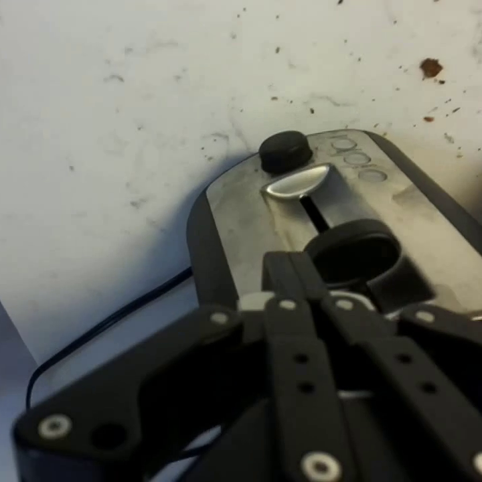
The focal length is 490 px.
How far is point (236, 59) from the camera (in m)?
0.281
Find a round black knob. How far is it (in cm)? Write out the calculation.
Position in the image: (284, 149)
Opposite edges: (260, 159), (308, 144)
Apparent size = √((308 - 260)² + (159 - 144)²) = 50 px
Real size ≈ 2.7 cm
Distance from the camera = focal length × real size / apparent size = 490 × 2.7 / 50 = 26.5 cm
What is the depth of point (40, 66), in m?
0.271
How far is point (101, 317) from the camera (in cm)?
37.0
